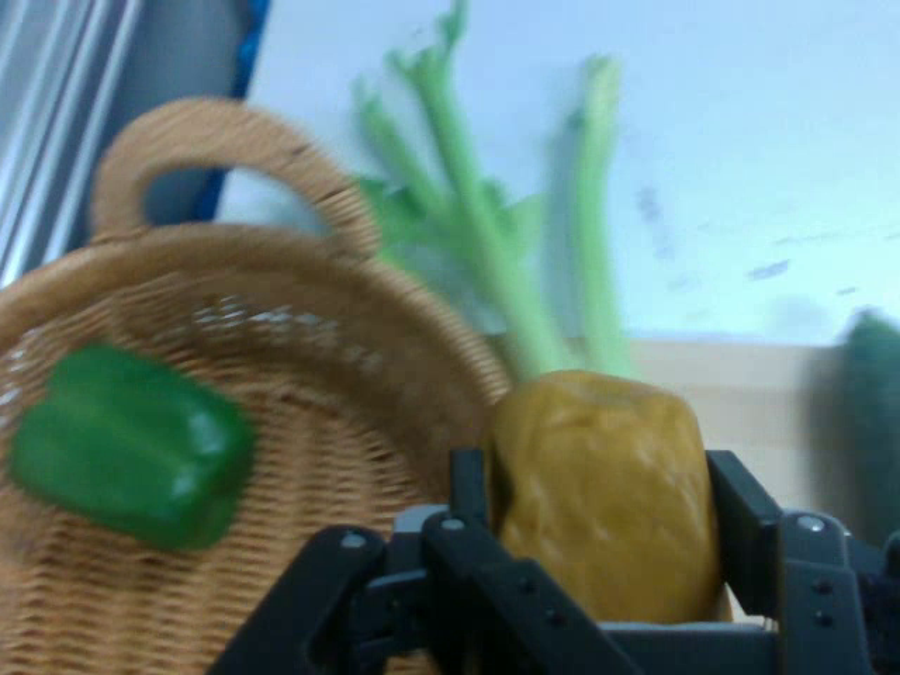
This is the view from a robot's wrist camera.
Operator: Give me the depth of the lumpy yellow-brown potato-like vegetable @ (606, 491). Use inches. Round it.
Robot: ~6 in.
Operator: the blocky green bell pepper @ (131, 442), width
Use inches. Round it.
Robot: ~3 in.
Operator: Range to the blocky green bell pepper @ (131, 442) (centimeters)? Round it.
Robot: ~29 cm.
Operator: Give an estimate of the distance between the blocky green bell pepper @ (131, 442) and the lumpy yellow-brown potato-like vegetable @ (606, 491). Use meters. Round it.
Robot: ~0.19 m.
